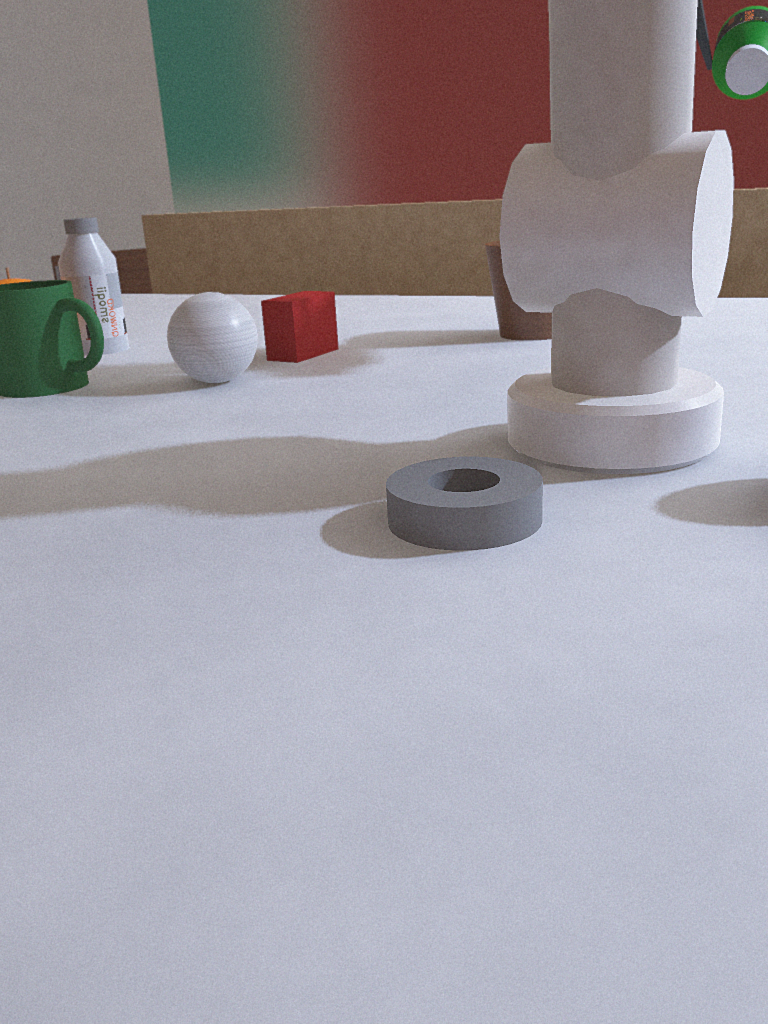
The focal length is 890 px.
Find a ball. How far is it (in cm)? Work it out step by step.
Location: (212, 337)
Endpoints: (167, 337), (257, 337)
Apparent span = 257 - 167 = 90 px
Actual span ≈ 6.7 cm
Depth = focal length × actual span / apparent span = 890 × 6.7 / 90 = 66.3 cm
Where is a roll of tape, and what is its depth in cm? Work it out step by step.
Location: (465, 512)
Endpoints: (387, 503), (542, 503)
Apparent span = 542 - 387 = 155 px
Actual span ≈ 6.6 cm
Depth = focal length × actual span / apparent span = 890 × 6.6 / 155 = 37.9 cm
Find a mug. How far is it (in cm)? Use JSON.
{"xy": [45, 339], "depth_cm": 68.2}
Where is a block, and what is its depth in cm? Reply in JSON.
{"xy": [300, 326], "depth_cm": 75.9}
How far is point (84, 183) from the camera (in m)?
5.129
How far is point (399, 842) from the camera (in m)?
0.209
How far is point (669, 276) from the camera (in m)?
0.413
